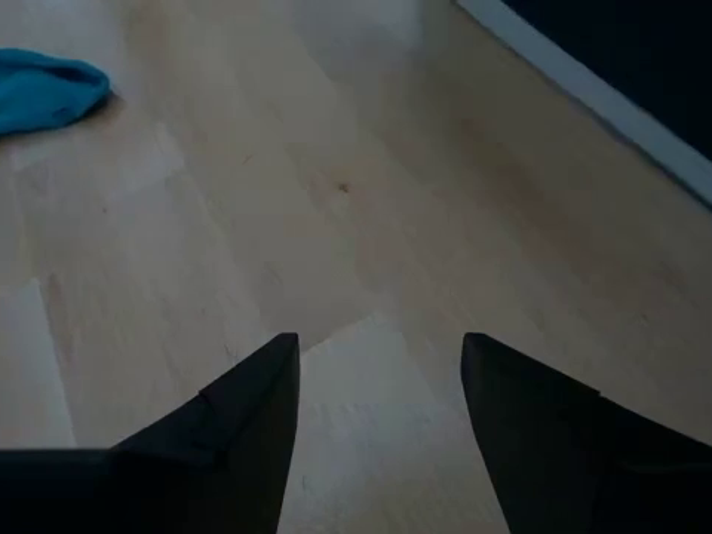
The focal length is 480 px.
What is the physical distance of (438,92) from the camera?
25.4cm

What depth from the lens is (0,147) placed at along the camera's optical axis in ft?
0.92

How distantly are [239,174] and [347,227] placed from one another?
0.07 metres

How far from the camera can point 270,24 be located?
30.4 cm

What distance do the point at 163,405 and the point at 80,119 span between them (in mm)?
194

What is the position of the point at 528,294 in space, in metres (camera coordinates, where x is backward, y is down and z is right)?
(-0.193, 0.011, 0.068)

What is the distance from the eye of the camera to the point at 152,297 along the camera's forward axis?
21.4 centimetres

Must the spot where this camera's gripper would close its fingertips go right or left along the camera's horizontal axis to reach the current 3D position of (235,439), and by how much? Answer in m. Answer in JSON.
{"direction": "left", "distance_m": 0.020}

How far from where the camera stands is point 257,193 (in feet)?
0.78

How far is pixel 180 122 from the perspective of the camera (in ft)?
0.88

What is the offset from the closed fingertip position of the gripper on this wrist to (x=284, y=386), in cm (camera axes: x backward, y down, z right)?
(2.4, 0.2, -1.8)

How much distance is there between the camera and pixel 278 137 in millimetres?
253

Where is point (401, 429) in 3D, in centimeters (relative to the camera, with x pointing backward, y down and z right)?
(-17.3, 5.8, 1.6)

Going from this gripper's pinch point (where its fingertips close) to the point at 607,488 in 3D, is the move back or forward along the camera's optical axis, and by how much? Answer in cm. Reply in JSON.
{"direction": "back", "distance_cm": 5.1}

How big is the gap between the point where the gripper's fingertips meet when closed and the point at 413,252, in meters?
0.10

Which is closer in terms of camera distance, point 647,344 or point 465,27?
point 647,344

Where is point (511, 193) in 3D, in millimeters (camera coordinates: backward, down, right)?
(-217, -33, 69)

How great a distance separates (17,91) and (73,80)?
3.1cm

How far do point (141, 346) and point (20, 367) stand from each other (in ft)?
0.19

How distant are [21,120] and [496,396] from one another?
303mm

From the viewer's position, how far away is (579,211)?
208mm

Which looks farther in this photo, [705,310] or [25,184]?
[25,184]

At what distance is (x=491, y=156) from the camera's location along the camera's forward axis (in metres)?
0.23

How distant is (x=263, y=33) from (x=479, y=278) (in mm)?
213
